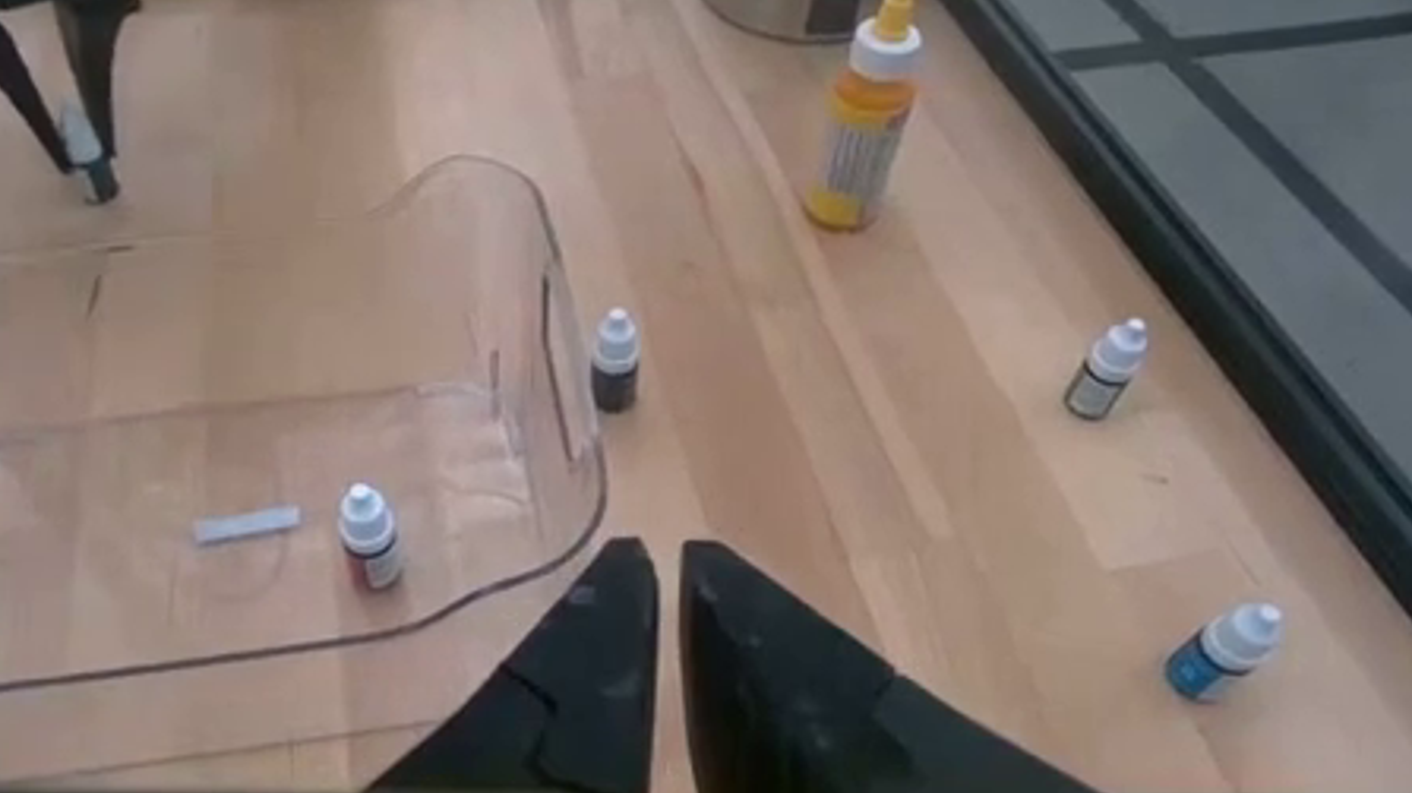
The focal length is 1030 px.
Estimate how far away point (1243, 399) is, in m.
0.42
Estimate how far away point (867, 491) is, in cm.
39.2
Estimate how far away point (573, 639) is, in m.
0.08
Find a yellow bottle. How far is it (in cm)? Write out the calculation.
Location: (876, 80)
Edges: (832, 89), (907, 114)
Apparent size = sqrt((907 - 832)^2 + (114 - 89)^2) = 79 px
True size: about 3.4 cm
Distance = focal length * true size / apparent size = 1030 * 3.4 / 79 = 44.3 cm
